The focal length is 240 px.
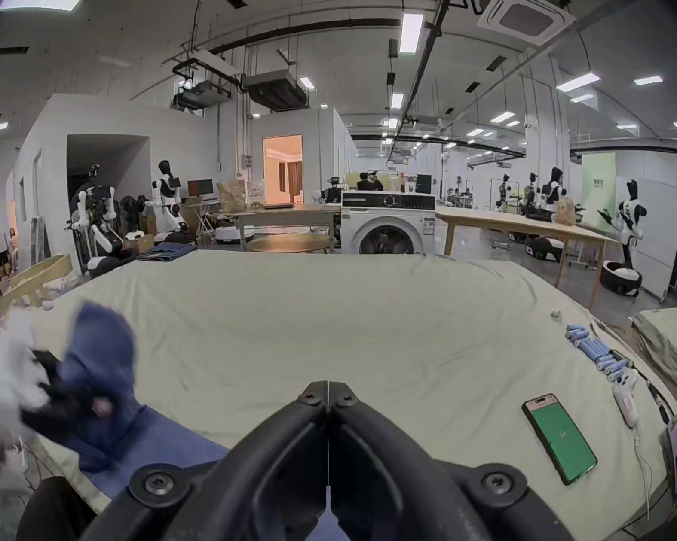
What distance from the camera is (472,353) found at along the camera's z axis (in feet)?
1.374

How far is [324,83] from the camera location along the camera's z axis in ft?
22.439

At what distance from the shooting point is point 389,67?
595.4cm

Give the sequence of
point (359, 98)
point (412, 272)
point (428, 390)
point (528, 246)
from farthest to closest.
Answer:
point (359, 98), point (528, 246), point (412, 272), point (428, 390)

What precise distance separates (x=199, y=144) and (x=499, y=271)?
650.4cm

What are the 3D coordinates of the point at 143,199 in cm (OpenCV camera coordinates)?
(-347.3, -132.0, 334.8)

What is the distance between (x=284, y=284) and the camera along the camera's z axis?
755mm

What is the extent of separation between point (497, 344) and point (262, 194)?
6.663 ft

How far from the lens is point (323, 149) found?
230.39 inches

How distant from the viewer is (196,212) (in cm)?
416.3

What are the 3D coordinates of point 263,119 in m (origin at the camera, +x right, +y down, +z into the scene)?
(-1.974, -4.121, 5.612)

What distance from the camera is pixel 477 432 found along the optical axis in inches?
9.90

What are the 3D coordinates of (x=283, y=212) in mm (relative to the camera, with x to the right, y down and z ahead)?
(-371, -400, 1614)

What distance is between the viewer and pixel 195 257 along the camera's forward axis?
1068 mm

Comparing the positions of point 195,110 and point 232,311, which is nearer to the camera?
point 232,311

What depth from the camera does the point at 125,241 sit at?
2.337 meters

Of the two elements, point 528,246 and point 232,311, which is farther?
point 528,246

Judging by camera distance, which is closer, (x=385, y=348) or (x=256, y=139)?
(x=385, y=348)

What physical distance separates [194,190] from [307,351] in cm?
559.9

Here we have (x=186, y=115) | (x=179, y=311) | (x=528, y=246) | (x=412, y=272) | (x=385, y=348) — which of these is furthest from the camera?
(x=186, y=115)

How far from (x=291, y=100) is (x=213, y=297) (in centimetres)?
608.2

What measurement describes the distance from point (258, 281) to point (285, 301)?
0.629ft

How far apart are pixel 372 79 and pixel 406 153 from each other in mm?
2955
